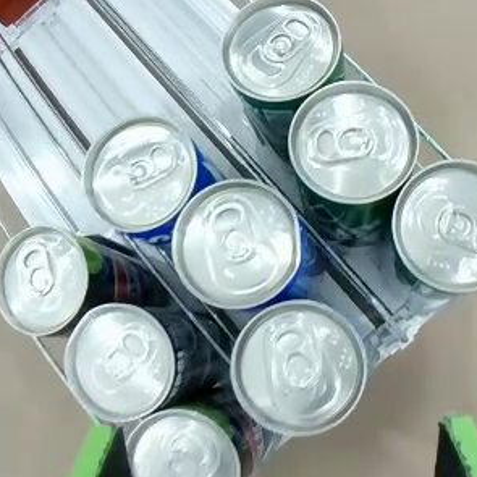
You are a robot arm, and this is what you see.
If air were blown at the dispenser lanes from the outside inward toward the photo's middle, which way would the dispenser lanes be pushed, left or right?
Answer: right
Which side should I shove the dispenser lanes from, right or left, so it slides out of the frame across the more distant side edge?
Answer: left
